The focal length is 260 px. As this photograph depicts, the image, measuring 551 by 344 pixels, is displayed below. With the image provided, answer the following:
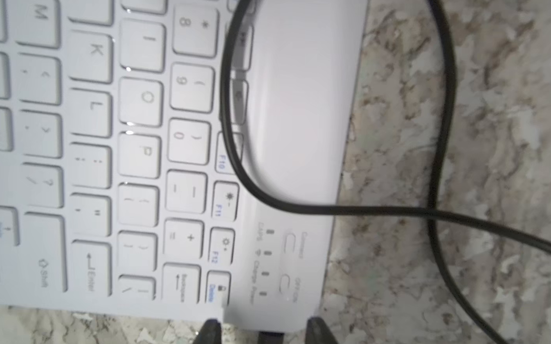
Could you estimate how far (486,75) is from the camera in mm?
105

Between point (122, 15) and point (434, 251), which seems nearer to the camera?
point (122, 15)

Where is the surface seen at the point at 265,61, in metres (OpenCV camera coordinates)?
(-0.004, -0.035, 0.092)

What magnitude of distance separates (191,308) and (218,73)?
8.5 centimetres

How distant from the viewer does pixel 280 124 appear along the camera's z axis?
95mm

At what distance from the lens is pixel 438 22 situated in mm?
99

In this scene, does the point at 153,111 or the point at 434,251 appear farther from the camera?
the point at 434,251

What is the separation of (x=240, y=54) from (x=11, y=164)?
8.9 centimetres

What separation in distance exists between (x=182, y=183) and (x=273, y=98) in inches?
1.71

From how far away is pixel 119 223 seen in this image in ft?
0.307

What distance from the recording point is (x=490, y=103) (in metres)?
0.107

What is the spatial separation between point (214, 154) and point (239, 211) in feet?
0.072

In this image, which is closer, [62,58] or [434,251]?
[62,58]

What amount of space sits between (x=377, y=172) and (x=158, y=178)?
3.28 inches

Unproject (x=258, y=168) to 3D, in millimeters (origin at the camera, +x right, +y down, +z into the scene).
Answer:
(-7, -1, 96)

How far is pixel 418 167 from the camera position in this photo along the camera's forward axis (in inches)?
4.21

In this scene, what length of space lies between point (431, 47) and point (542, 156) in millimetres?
62

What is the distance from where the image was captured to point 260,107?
0.308ft

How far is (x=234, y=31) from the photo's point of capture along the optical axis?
0.286 ft

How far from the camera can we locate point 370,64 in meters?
0.100

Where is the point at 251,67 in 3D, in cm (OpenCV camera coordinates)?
(-0.9, -3.3, 9.2)
